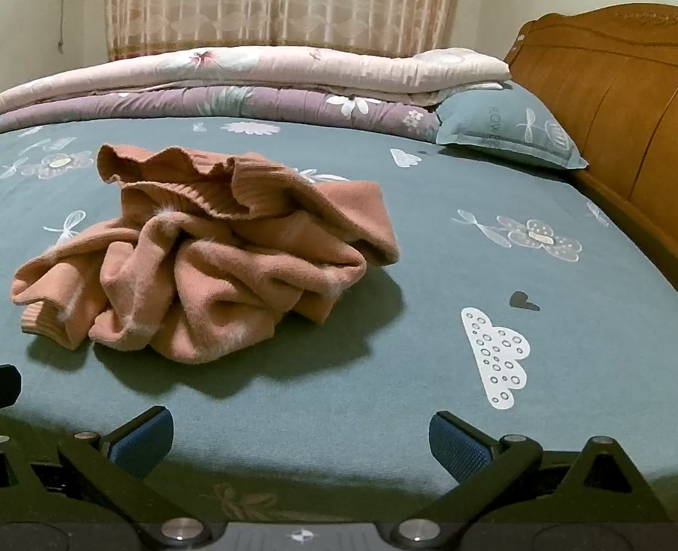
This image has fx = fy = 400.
(1) Which is closest to the camera between the surface at (274, 210) and the surface at (212, 43)?
Solution: The surface at (274, 210)
(2) What depth would a depth sensor at the camera report for the surface at (362, 489)?
Solution: 23.7 cm
(3) How far is the surface at (12, 43) away from the surface at (515, 28)?
Solution: 286.0 cm
(4) The surface at (249, 215) is how far from the camera?
Solution: 27.1 cm
(5) Please tell me the depth of the surface at (200, 119) as seen from the camera.
Solution: 103.3 cm
